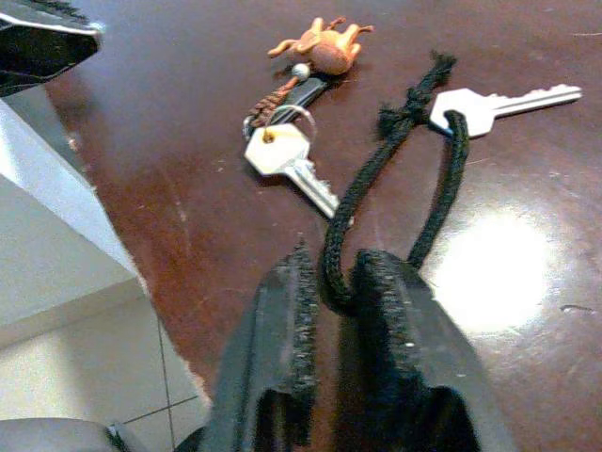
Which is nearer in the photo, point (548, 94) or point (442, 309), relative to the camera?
point (442, 309)

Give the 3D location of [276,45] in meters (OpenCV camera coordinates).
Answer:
(-0.013, -0.089, 0.192)

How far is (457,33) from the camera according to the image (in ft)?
0.58

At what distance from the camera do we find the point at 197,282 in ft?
0.39

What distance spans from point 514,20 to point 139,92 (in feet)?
0.59

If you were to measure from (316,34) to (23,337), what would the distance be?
0.97m

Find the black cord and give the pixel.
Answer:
[396,180]

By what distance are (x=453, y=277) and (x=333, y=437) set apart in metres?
0.05

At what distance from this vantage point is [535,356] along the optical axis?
95 millimetres

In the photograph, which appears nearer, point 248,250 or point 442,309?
point 442,309

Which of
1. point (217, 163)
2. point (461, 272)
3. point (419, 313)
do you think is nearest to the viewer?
point (419, 313)

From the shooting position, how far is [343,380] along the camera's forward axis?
0.10m

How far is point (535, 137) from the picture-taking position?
13.4 centimetres

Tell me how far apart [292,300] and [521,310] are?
6.6 cm

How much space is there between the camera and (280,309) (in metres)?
0.08

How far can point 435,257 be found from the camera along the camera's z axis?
11.3cm

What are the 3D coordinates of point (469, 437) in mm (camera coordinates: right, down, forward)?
(27, 35, 62)

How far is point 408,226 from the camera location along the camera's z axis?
121 mm
